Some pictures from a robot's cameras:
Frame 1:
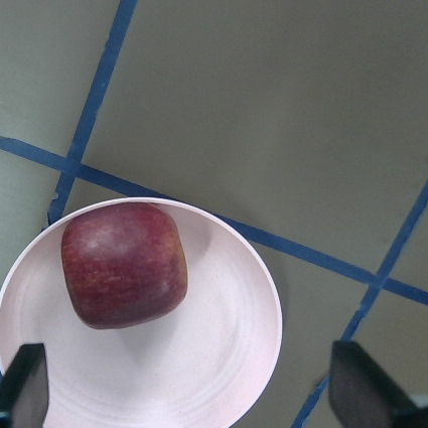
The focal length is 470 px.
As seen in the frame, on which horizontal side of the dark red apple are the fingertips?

right

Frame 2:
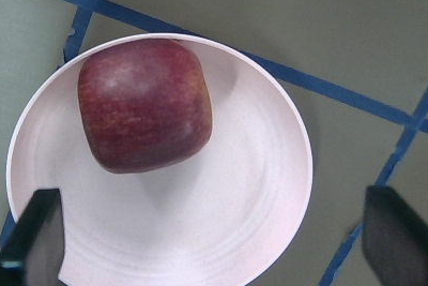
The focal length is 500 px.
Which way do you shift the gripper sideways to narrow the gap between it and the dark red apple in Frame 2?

left

